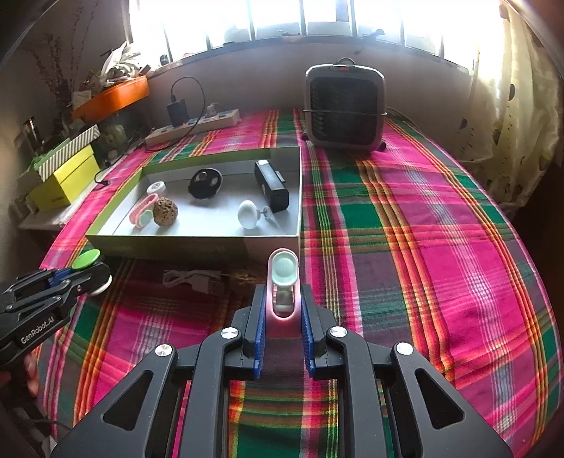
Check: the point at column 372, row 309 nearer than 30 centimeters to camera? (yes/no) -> yes
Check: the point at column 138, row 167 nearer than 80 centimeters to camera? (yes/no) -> yes
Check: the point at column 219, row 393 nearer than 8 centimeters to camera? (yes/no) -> yes
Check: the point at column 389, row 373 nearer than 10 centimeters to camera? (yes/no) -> yes
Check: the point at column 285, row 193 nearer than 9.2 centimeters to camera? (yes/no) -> no
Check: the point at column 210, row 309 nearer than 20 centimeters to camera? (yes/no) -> yes
